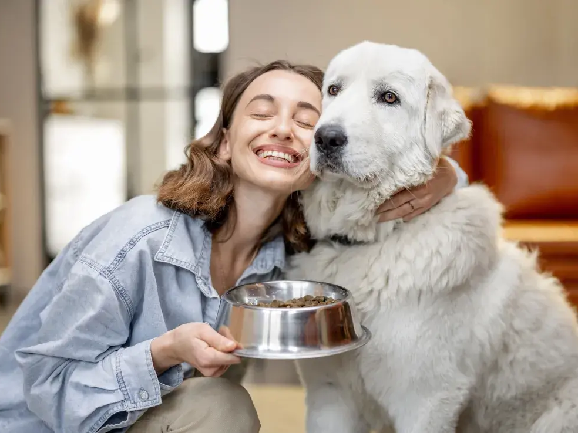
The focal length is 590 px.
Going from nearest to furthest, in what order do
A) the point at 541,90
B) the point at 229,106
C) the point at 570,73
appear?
the point at 229,106, the point at 541,90, the point at 570,73

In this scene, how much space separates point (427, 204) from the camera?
1539 millimetres

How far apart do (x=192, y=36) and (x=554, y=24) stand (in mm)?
3207

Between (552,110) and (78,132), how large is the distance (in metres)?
4.34

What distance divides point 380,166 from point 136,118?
4790 millimetres

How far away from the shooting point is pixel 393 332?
1.42m

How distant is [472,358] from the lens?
4.80ft

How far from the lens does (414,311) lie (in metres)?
1.43

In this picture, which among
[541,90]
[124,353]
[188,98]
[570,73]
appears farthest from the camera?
[188,98]

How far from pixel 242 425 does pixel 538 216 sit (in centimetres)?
270

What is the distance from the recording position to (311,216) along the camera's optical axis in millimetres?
1656

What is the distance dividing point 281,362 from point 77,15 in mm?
4267

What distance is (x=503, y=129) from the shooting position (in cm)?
372

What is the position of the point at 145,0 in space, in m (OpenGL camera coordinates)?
(-1.41, 2.13, -5.81)

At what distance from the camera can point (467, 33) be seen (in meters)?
4.87

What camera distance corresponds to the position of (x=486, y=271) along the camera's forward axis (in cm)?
155

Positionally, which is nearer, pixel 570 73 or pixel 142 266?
pixel 142 266

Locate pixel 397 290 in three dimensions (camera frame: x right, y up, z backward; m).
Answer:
(0.26, -0.18, -1.44)

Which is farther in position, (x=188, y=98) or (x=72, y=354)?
(x=188, y=98)

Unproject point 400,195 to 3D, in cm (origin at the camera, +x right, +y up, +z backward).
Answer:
(29, 6, -153)

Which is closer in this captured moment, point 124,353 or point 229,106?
point 124,353

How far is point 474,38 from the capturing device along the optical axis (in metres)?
4.86

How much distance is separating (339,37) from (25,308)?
13.5ft
